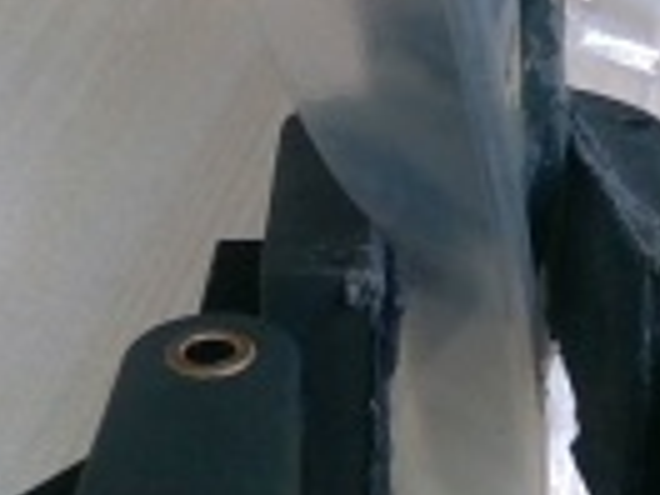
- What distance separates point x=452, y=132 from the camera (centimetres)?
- Approx. 8.1 centimetres
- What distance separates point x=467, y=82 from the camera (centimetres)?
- Approx. 7.8 centimetres
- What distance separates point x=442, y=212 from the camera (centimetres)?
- Approx. 8.6 centimetres
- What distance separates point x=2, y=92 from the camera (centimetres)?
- Approx. 19.1 centimetres
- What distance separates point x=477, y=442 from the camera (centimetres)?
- Approx. 9.9 centimetres
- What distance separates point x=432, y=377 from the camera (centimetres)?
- Approx. 9.7 centimetres
